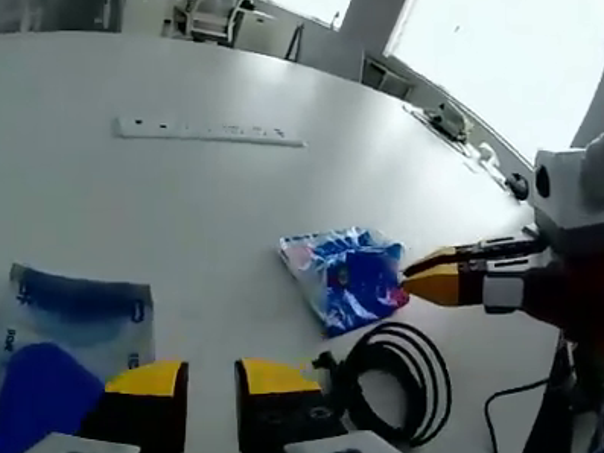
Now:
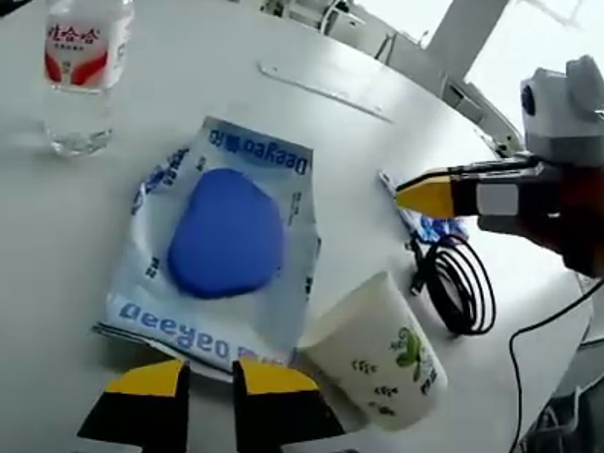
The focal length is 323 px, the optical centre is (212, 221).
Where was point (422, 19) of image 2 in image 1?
[331, 3]
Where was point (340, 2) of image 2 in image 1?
[244, 1]
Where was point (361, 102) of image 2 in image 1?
[257, 133]
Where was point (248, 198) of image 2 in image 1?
[65, 387]
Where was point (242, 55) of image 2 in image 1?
[99, 113]
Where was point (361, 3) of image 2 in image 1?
out of view
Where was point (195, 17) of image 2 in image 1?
[55, 70]
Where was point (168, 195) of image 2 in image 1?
out of view
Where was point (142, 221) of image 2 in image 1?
out of view
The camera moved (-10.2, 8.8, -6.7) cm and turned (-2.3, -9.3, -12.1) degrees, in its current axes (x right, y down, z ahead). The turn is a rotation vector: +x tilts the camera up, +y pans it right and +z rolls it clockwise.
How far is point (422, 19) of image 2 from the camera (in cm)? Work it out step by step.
In image 1: (331, 3)
Lens distortion: too large to triangulate
Depth by eye: about 241.2 cm
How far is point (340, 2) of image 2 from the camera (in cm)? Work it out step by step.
In image 1: (244, 1)
Lens distortion: too large to triangulate
Depth by eye: about 259.0 cm
